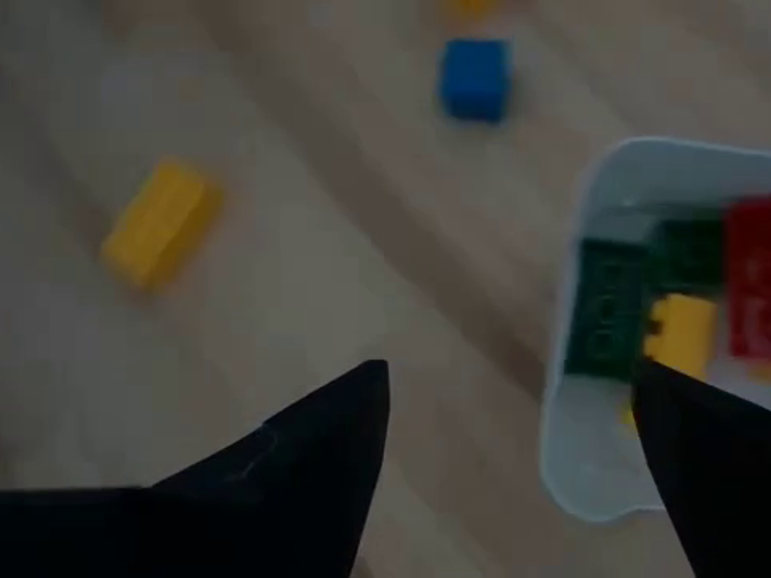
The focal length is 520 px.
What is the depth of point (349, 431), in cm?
8.1
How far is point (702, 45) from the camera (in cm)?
26.9
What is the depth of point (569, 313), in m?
0.23
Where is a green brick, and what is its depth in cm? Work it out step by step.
Location: (606, 339)
Edge pixels: (600, 376), (618, 244)
Size in pixels = √((618 - 600)² + (376 - 244)²) = 133 px
Real size ≈ 6.1 cm
Depth = focal length · real size / size in pixels = 520 · 6.1 / 133 = 23.8 cm
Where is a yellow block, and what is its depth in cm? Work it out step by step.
Location: (151, 241)
Edge pixels: (124, 277), (200, 174)
Size in pixels = √((200 - 124)² + (277 - 174)²) = 128 px
Real size ≈ 6.9 cm
Depth = focal length · real size / size in pixels = 520 · 6.9 / 128 = 28.0 cm
